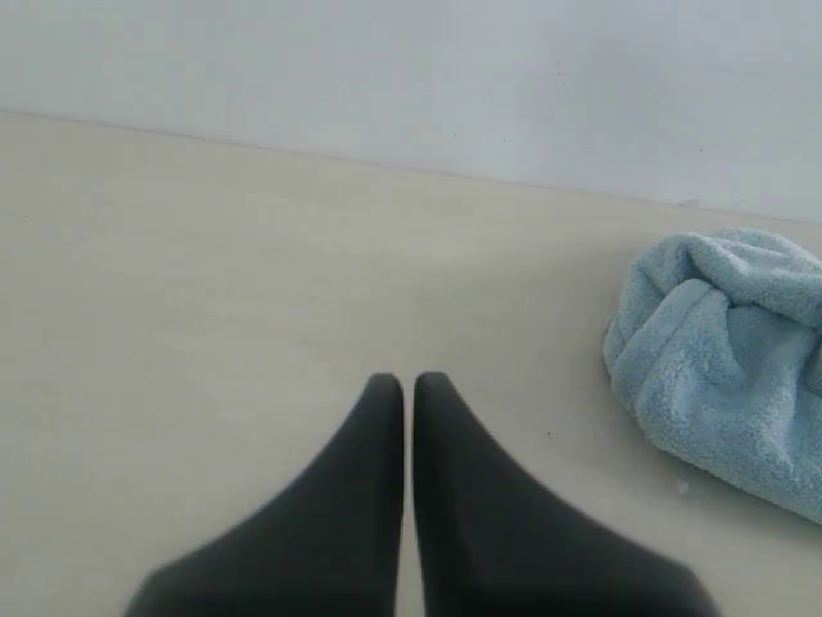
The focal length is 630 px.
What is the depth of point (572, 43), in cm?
60.3
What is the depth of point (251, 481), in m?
0.32
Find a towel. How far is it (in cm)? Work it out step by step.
Pixel: (726, 361)
Edge pixels: (712, 234), (712, 473)
Size in pixels = 473 - 234 = 239 px
Physical size ≈ 13.9 cm
Depth = focal length × physical size / size in pixels = 630 × 13.9 / 239 = 36.6 cm
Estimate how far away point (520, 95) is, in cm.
63.5
